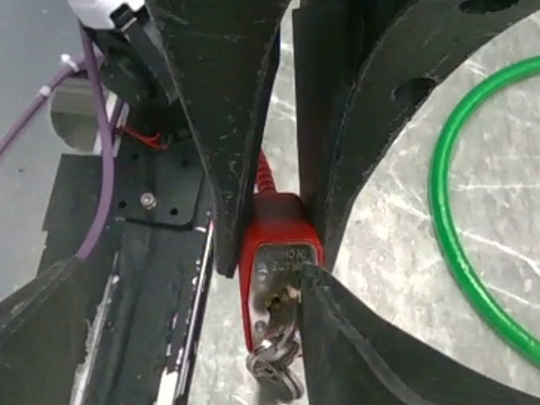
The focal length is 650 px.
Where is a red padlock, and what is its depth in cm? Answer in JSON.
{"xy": [282, 245], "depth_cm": 15.1}
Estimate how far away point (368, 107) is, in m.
0.123
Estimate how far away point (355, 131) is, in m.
0.129
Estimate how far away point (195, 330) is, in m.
0.452
